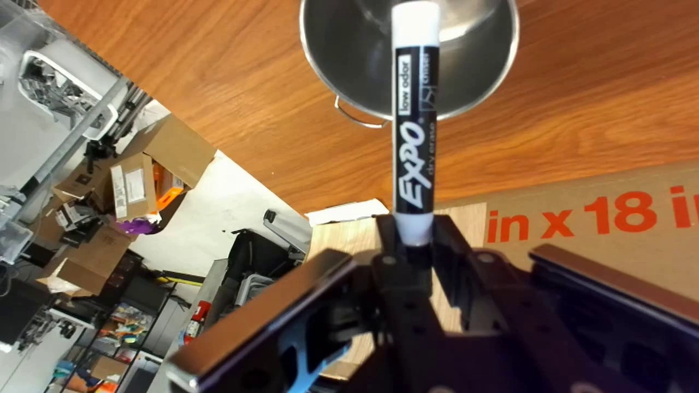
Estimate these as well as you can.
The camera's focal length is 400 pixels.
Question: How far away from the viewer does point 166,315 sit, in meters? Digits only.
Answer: 4.31

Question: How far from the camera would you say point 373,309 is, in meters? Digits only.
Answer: 0.12

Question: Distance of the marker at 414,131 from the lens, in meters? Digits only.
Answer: 0.14

